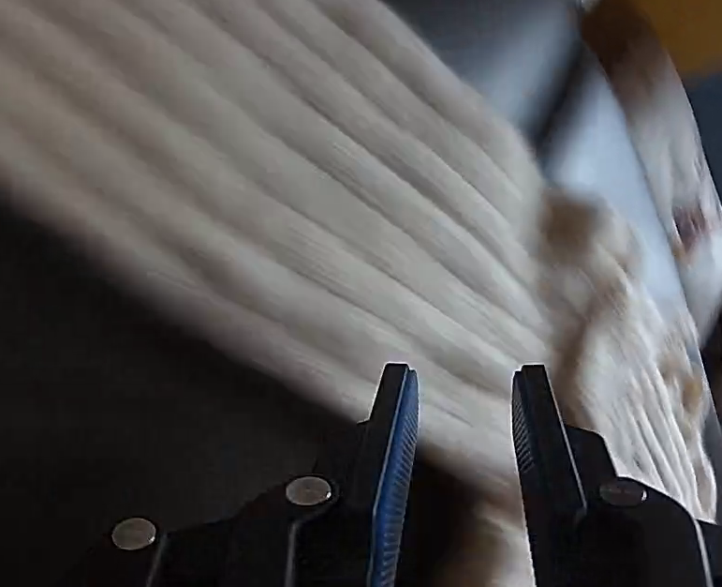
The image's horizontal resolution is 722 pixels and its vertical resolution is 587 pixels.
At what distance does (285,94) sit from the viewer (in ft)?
0.515

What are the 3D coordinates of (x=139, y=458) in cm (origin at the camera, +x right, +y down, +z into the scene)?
(-5.1, 3.7, 12.1)

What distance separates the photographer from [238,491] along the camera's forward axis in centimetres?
14.0

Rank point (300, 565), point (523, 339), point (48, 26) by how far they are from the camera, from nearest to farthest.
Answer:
point (300, 565), point (48, 26), point (523, 339)

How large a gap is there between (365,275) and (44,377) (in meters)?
0.098

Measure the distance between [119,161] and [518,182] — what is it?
170 mm

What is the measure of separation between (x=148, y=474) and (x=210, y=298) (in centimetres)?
4.4

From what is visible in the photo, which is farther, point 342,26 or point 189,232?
point 342,26

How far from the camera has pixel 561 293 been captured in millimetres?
245

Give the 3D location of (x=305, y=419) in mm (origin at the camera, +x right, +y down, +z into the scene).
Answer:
(-16, 35, 158)

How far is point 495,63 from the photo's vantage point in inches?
9.63

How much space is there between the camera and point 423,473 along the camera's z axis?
0.181 m

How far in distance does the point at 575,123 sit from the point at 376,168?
184mm

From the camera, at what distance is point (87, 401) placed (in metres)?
0.114

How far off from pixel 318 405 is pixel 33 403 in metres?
0.079

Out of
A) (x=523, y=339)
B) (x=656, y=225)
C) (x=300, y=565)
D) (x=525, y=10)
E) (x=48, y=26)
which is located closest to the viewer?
(x=300, y=565)

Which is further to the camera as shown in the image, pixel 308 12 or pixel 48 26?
pixel 308 12

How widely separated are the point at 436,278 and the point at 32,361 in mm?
132

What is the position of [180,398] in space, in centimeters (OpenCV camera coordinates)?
(-4.3, 2.5, 13.1)

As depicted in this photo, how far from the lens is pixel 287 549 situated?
74mm

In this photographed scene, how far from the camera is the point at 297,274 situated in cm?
15.7

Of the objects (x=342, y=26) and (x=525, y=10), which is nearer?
(x=342, y=26)

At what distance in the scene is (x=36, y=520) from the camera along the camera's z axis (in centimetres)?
10.1
